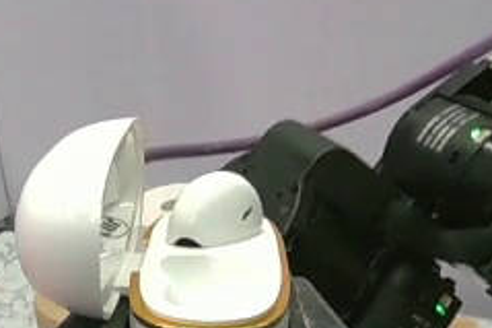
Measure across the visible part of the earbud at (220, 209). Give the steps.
Real span: about 1.5 cm
Edges: (173, 209), (262, 209)
Span in the image = 262 - 173 = 89 px
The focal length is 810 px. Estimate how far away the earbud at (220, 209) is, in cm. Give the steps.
Distance from the camera = focal length * real span / span in the image = 810 * 1.5 / 89 = 13.7 cm
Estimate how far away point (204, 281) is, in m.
0.11
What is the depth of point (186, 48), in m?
0.89
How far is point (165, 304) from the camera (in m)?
0.11
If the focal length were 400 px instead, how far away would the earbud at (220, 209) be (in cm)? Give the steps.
Distance from the camera = focal length * real span / span in the image = 400 * 1.5 / 89 = 6.7 cm
